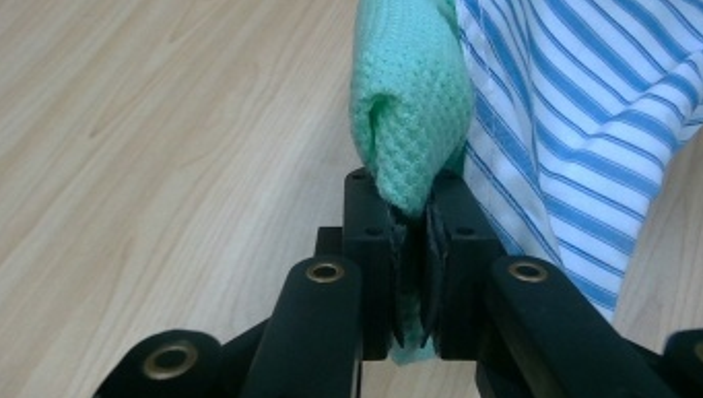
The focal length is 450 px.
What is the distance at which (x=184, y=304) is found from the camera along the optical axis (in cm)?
21.2

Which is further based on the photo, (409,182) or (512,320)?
(409,182)

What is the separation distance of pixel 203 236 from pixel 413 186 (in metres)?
0.16

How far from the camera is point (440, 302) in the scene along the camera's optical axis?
8.0 centimetres

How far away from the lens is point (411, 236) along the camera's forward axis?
97mm

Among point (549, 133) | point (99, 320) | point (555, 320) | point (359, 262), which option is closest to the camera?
point (555, 320)

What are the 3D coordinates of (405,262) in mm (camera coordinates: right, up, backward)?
(12, -14, -97)

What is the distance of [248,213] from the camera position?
22.8 cm

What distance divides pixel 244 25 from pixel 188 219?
0.13 meters

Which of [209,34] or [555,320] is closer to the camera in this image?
[555,320]

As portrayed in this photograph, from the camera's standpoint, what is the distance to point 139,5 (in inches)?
11.99

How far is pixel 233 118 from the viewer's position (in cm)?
25.4

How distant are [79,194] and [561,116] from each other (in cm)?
24.0

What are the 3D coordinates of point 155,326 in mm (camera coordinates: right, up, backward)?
(-91, -59, -209)

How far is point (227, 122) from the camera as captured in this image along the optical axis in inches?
9.99

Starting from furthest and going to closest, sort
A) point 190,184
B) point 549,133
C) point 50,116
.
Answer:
point 50,116 → point 190,184 → point 549,133

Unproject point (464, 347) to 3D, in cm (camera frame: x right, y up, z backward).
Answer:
(2.1, -2.7, -7.9)

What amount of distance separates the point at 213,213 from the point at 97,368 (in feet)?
0.28

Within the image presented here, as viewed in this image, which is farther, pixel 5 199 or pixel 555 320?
pixel 5 199

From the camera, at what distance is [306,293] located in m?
0.07

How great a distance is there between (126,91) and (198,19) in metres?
0.07

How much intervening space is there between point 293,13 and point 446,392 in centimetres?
23.3

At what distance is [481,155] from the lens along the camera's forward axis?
0.10 meters
